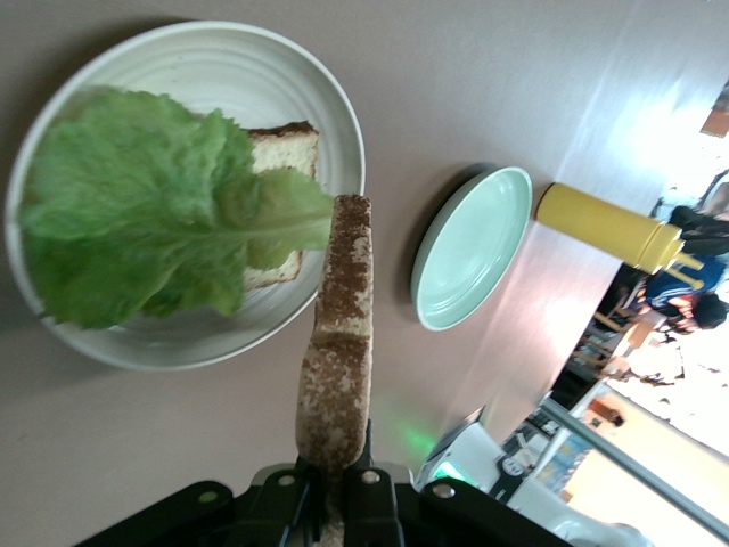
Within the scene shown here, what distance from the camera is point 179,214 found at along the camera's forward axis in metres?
0.21

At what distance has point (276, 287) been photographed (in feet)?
1.03

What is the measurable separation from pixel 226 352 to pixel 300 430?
18.3cm

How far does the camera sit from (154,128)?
0.19 meters

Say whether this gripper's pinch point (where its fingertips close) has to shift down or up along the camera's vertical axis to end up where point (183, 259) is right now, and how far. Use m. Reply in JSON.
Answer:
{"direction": "up", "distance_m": 0.072}

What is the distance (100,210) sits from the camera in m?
0.19

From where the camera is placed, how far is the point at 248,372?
1.175 ft

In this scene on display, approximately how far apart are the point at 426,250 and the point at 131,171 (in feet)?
0.93

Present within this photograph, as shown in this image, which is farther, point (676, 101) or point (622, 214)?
point (676, 101)

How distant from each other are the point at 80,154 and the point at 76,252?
0.146ft

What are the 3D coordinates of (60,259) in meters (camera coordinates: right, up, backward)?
(-0.135, 0.008, -0.192)

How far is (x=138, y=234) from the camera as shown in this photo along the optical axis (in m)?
0.20

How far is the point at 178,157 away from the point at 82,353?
13.8 cm

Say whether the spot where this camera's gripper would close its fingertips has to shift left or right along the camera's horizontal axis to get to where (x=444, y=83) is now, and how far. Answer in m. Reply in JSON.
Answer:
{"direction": "right", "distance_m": 0.073}

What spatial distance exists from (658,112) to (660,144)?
148 mm

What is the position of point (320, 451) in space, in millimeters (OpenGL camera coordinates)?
(-13, -49, -125)

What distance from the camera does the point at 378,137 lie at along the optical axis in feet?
1.09

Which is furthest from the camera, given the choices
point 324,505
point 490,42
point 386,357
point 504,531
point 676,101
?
point 676,101

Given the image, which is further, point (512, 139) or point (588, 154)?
point (588, 154)

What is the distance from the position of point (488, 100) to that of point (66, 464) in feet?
1.43

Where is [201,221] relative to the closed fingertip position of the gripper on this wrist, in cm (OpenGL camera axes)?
(-7.2, 9.0, -5.2)

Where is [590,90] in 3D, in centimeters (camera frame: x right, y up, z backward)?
(28.2, 23.8, -55.4)

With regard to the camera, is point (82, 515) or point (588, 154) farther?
point (588, 154)

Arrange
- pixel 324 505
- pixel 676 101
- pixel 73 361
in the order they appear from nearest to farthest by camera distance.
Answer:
pixel 324 505, pixel 73 361, pixel 676 101

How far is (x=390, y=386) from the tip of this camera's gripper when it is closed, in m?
0.41

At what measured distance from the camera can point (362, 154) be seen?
29.2cm

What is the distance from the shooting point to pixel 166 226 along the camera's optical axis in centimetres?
20.8
